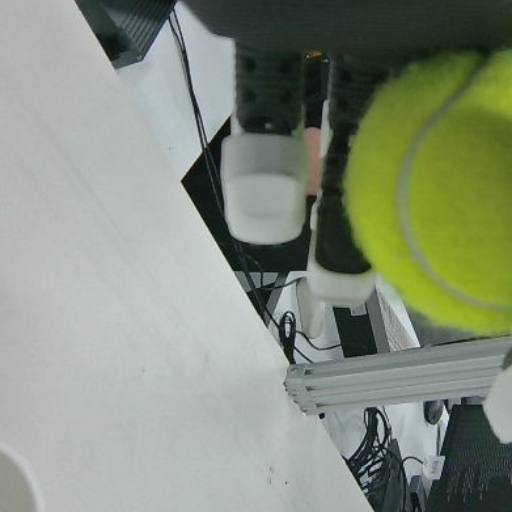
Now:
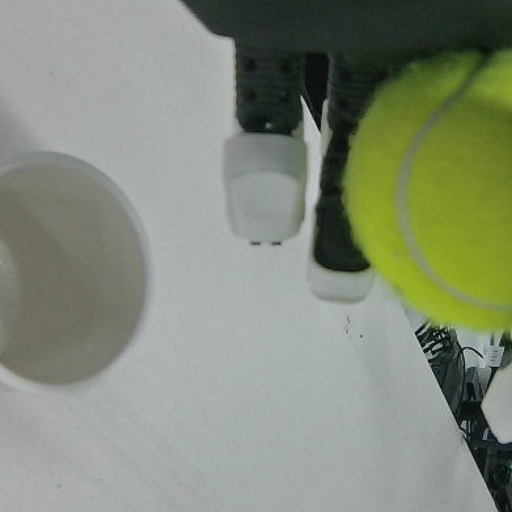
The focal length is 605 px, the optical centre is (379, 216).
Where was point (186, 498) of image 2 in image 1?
out of view
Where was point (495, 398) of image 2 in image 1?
on the gripper
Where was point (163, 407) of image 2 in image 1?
out of view
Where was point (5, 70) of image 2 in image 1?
out of view
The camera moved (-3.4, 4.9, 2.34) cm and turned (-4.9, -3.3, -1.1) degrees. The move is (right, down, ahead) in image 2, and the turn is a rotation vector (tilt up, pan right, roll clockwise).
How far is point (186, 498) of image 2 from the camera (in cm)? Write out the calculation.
Match in image 1: out of view, so can't triangulate
Depth ≈ 40.4 cm
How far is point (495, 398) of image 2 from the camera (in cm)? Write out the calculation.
Match in image 1: it moves with the camera, so can't triangulate
Depth ≈ 13.5 cm
